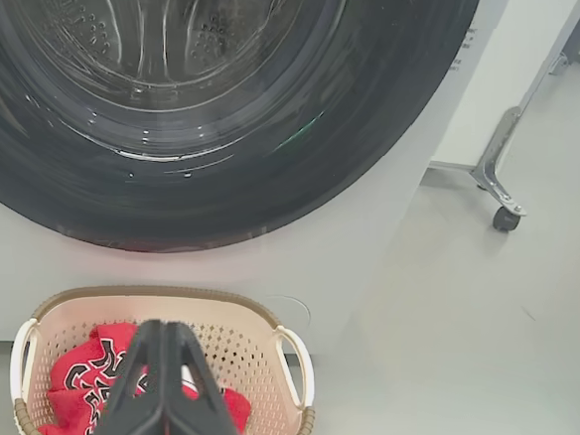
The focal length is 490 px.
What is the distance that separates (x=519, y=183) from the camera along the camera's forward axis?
57.05 inches

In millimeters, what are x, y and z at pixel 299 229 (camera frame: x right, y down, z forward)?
(9, 15, 530)

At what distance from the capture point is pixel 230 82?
0.449 m

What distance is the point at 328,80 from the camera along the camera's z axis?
425 mm

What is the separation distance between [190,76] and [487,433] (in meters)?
0.570

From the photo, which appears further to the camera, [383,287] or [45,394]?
[383,287]

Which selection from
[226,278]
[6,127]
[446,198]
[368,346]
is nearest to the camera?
[6,127]

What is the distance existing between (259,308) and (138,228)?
0.558 ft

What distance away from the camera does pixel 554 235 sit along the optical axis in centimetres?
123.6

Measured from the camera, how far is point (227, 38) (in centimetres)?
43.0

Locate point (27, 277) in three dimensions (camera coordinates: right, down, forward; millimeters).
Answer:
(-275, 64, 479)

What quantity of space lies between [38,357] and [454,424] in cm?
52.1

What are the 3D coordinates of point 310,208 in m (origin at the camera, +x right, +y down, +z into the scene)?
(0.017, -0.007, 0.463)

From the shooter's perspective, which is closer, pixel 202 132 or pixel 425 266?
pixel 202 132

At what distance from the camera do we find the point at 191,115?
45.6 centimetres

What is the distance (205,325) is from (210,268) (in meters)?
0.070

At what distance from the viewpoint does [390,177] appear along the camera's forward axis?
0.520 m

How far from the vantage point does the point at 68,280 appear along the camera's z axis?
1.619 ft

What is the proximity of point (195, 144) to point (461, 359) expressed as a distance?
544 millimetres

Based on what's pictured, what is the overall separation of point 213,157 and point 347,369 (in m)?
0.391

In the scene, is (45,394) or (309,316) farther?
(309,316)

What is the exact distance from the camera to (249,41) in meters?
0.433

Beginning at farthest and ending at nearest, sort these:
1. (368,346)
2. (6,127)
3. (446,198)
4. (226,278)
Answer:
(446,198), (368,346), (226,278), (6,127)
